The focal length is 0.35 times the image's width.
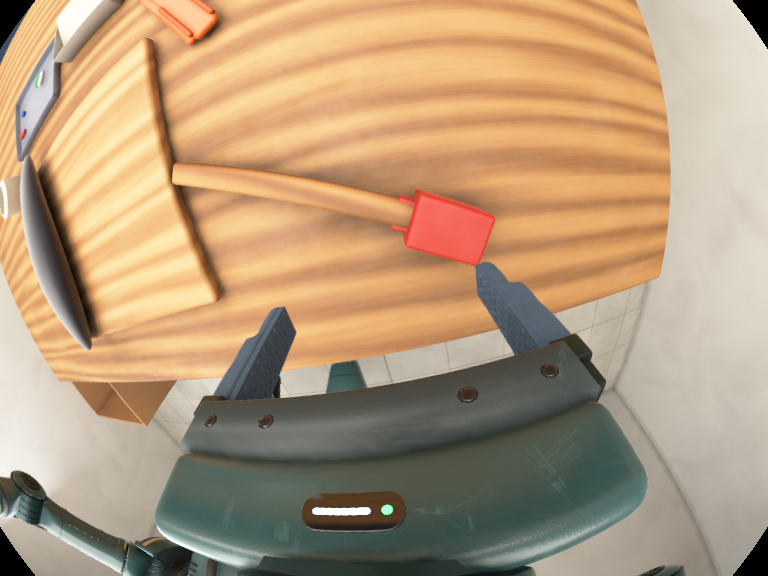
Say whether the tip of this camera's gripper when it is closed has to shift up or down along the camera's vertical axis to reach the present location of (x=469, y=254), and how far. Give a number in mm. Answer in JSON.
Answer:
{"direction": "up", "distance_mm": 38}

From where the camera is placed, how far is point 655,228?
0.900 feet

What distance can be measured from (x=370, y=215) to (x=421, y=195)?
51mm

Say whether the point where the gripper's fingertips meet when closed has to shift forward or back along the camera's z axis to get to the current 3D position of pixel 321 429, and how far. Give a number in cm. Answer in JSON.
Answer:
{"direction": "back", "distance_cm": 9.7}

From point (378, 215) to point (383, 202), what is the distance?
1.3cm

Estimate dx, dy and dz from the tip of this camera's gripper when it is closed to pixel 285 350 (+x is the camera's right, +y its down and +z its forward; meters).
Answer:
(-0.052, 0.027, -0.013)

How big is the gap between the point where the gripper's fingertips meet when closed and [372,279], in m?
0.157

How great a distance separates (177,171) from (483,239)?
12.90 inches

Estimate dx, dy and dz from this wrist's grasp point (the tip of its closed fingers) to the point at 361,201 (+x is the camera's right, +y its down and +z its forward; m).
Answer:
(-0.018, -0.085, 0.085)

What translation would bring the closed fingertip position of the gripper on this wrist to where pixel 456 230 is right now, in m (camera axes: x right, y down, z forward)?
(0.067, -0.059, 0.082)

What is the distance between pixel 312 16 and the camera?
17.4 centimetres

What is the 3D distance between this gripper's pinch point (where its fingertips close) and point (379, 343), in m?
0.207

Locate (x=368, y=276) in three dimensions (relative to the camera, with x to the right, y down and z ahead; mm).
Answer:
(-17, -13, 307)

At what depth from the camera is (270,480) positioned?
0.142 feet

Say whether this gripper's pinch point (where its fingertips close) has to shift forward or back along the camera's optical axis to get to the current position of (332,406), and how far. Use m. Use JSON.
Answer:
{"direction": "back", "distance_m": 0.091}

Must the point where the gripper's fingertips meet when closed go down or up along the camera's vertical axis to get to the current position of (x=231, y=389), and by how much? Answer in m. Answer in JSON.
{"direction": "down", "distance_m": 0.033}

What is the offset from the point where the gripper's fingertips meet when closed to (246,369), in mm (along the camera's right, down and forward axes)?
(-57, 28, -49)

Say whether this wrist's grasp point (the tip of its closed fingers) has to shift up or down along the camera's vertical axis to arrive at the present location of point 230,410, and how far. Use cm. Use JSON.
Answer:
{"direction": "down", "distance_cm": 2.8}

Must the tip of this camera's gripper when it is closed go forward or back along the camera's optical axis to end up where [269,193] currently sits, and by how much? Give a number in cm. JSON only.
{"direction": "forward", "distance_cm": 8.1}

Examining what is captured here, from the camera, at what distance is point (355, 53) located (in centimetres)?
19.8
